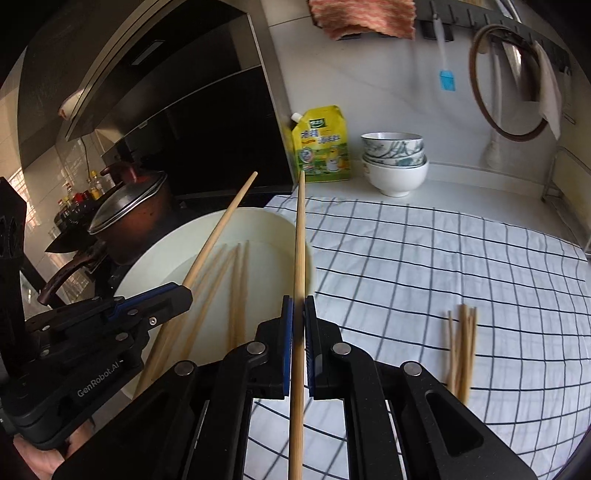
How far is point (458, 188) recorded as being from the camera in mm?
397

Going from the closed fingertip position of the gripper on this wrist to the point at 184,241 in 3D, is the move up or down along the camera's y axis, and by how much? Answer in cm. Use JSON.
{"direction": "up", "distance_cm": 5.4}

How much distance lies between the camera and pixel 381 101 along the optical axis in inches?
14.71

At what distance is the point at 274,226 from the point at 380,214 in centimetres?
18.2

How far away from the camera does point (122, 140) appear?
1.871 feet

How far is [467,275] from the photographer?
244 mm

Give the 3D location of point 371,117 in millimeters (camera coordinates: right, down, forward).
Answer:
(160, -289, 405)

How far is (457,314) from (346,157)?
0.391m

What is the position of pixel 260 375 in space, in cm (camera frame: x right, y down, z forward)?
(-1.2, 4.2, 6.8)

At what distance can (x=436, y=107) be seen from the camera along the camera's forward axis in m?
0.331

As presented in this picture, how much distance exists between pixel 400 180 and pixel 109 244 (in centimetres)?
51.9

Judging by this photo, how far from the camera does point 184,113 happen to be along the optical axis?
44.5cm

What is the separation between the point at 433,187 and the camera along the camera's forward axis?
414 millimetres

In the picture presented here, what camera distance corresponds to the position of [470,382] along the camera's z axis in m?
0.146

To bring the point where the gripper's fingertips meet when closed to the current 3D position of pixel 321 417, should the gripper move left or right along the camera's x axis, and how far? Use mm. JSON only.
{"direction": "right", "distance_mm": 22}

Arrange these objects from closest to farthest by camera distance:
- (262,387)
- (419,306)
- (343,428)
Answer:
1. (262,387)
2. (343,428)
3. (419,306)

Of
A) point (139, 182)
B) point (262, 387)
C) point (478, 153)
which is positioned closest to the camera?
point (262, 387)

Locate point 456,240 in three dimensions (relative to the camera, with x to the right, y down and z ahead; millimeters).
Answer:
(246, -17, 288)

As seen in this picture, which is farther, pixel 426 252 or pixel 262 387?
pixel 426 252

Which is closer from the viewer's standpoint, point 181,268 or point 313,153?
point 181,268

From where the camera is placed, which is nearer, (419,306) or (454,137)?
(419,306)

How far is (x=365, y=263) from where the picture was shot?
30.4 cm

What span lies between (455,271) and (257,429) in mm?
307

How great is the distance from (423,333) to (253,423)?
20.3 cm

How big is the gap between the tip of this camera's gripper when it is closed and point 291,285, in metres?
0.143

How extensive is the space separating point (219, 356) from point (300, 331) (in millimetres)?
153

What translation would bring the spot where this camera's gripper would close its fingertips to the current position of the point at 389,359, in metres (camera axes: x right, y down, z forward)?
(0.094, 0.074, 0.071)
